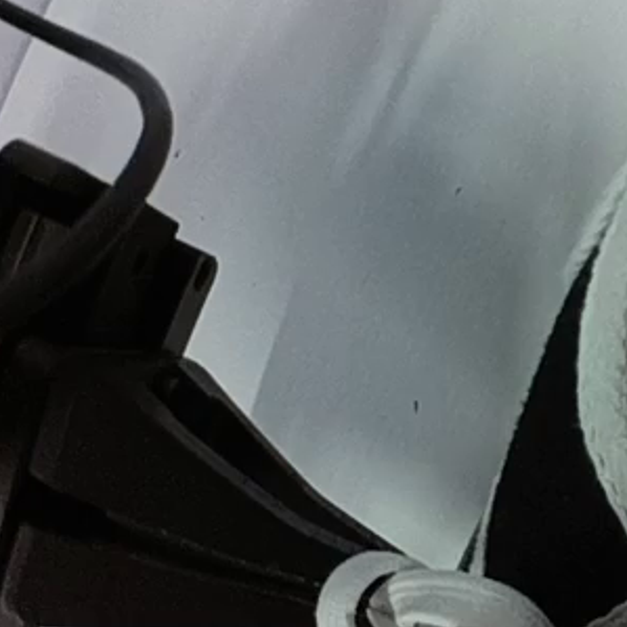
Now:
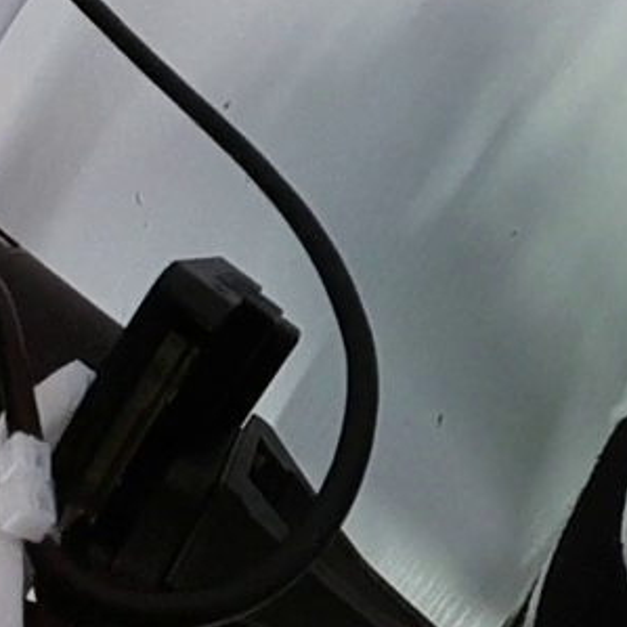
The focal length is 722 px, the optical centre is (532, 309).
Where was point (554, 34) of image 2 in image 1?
out of view
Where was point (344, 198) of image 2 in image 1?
[291, 208]
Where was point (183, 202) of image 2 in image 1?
hidden
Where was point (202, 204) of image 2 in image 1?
hidden
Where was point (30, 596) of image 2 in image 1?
on the gripper
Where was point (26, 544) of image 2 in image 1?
on the gripper
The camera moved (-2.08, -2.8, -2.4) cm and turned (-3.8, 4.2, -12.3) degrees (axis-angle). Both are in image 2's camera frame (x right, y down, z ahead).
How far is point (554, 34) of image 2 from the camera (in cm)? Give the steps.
In image 1: out of view, so can't triangulate
Depth ≈ 23.2 cm
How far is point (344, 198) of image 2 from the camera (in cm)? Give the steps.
In image 1: (291, 208)
Lens distortion: too large to triangulate
Depth ≈ 24.6 cm
